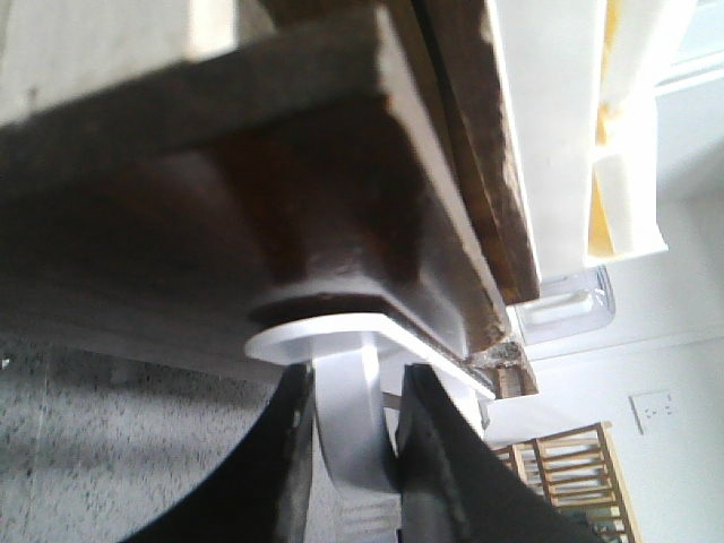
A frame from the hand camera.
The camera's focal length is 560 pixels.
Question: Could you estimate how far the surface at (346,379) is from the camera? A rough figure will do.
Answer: ~0.11 meters.

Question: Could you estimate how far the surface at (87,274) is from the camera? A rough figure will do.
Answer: ~0.08 meters.

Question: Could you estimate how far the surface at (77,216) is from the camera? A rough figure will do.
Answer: ~0.07 meters.

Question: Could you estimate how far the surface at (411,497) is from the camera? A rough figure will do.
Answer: ~0.10 meters.

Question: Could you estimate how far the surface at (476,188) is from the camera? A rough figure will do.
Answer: ~0.19 meters.

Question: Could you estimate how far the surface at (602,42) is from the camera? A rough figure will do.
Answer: ~0.15 meters.

